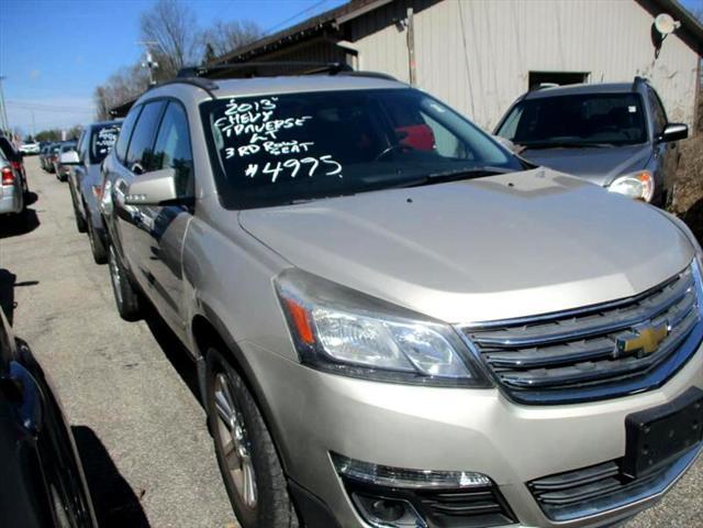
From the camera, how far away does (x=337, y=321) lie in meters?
1.88

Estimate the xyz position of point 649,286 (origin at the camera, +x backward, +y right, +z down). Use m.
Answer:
(-1.99, 0.97, 0.07)

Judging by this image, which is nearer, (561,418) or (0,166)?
(561,418)

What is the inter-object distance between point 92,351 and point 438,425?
3.98m

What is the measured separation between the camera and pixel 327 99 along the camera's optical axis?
10.9ft

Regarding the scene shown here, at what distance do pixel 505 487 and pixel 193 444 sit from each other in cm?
211

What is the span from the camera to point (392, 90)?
3.63 m

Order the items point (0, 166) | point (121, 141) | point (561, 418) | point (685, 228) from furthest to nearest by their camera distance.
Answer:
point (0, 166) > point (121, 141) > point (685, 228) > point (561, 418)

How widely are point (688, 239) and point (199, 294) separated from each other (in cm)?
199

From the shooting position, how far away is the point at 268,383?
201cm

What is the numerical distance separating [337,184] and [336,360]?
3.94 feet

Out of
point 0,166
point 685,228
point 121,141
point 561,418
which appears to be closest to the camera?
point 561,418

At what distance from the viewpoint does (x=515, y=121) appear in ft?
23.4

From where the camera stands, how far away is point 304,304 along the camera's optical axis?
6.33 feet

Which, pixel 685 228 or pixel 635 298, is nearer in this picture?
pixel 635 298

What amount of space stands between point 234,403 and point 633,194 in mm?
4089

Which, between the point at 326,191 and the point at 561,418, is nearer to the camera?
the point at 561,418

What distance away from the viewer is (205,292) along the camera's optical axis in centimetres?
248

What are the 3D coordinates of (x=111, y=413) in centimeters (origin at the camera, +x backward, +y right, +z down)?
(-384, -150, 93)

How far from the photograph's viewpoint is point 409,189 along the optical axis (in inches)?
108

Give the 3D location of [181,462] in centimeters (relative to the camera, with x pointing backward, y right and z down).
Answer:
(-323, -89, 104)

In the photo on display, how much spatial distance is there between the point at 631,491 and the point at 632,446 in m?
0.22

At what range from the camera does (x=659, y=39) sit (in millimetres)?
15219
